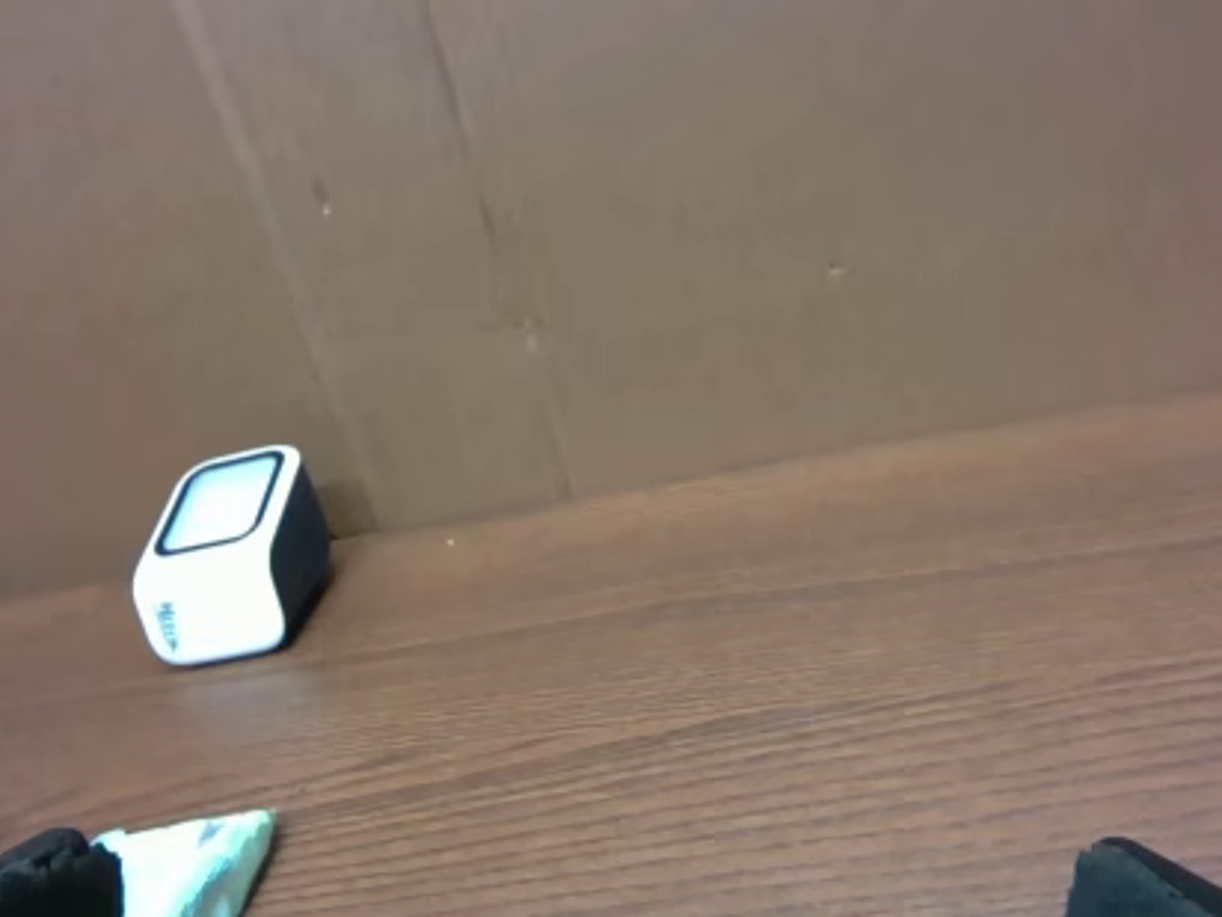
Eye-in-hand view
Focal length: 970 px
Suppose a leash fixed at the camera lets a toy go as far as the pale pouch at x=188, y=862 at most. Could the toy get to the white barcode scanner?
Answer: No.
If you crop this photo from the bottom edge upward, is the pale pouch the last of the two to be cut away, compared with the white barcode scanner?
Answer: No.
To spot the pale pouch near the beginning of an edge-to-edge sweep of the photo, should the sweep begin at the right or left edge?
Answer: Left.
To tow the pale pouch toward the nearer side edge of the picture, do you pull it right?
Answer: No.
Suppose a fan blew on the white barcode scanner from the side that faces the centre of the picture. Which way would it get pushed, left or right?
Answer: Left.
